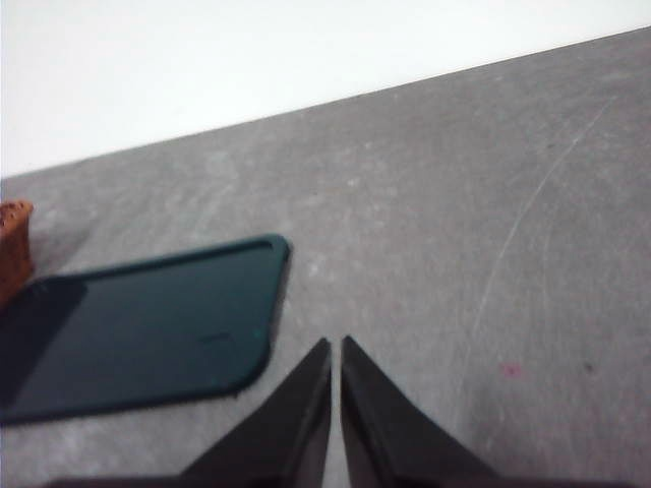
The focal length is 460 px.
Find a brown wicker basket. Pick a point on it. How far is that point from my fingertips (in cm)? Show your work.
Where the fingertips would meet: at (337, 352), depth ≈ 12.3 cm
Brown wicker basket: at (16, 266), depth ≈ 45.0 cm
Forward = object depth − fingertip depth = 45.0 − 12.3 = 32.7 cm
Right of the fingertips ≈ -31.1 cm
Down from the fingertips ≈ -0.6 cm
Distance = √(forward² + right² + down²) = √(32.7² + (-31.1)² + (-0.6)²) = 45.1 cm
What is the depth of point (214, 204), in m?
0.504
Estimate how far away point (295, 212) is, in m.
0.445
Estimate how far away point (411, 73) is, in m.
0.674
